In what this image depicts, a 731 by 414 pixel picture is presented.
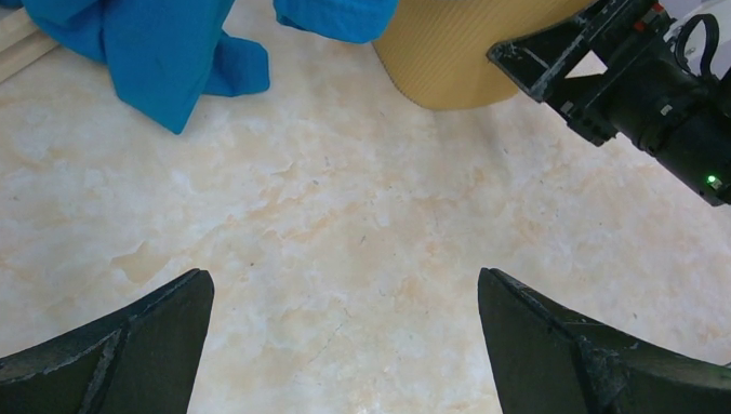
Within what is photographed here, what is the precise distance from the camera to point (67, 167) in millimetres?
353

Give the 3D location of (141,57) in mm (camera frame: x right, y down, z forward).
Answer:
(-160, -106, 327)

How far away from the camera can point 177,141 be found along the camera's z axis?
15.60 inches

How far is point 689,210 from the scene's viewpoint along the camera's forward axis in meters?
0.644

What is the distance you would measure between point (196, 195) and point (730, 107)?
14.94 inches

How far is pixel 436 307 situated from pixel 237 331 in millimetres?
184

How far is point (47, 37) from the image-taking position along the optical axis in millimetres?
365

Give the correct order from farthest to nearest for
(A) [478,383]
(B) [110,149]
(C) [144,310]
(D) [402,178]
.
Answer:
(D) [402,178] > (A) [478,383] > (B) [110,149] > (C) [144,310]

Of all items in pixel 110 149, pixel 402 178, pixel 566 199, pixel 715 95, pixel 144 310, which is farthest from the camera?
pixel 566 199

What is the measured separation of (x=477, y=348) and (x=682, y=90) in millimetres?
265

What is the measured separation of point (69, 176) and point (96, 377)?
1.091 feet

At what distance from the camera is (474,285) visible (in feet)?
1.520

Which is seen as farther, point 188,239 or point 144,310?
point 188,239

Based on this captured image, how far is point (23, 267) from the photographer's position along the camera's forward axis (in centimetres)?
31.7

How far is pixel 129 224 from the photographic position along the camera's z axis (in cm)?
35.6

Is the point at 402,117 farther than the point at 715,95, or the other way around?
the point at 402,117

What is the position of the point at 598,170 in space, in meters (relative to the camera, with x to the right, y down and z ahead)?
(0.293, -0.046, 0.601)

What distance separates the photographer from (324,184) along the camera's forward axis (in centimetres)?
43.8

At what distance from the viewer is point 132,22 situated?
31.5cm

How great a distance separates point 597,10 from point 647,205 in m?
0.358

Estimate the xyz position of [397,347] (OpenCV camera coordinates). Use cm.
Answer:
(2.8, 12.3, 40.8)

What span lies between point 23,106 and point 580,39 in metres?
0.427

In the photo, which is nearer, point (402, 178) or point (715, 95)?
point (715, 95)
